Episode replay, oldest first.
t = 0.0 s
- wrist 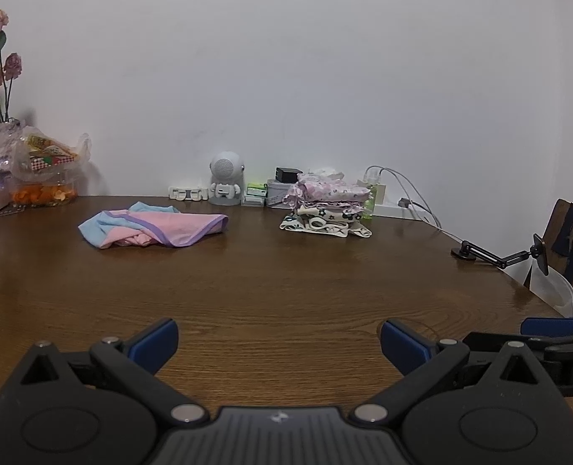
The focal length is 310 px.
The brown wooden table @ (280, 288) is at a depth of 15.3 in.
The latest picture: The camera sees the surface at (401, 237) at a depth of 26.1 in.
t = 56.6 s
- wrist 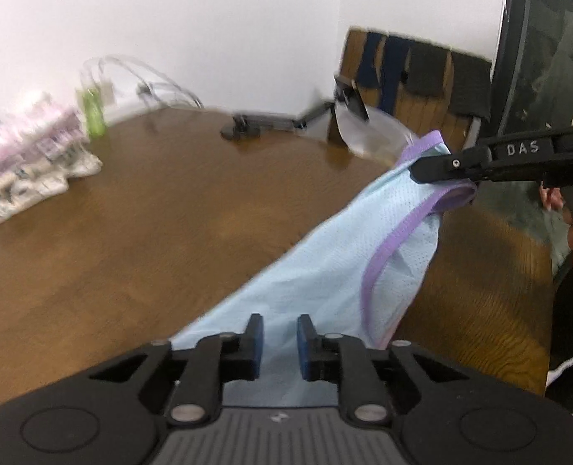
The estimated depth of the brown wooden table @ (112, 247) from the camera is 9.7 in.
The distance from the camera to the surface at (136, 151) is 15.7 in.
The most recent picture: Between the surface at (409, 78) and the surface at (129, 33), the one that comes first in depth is the surface at (129, 33).
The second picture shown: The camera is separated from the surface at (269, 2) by 28.0 in.
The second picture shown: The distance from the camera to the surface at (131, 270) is 8.9 in.
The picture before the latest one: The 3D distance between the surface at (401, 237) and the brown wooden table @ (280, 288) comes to 15.2 in.
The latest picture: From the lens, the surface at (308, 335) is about 4.6 in away.
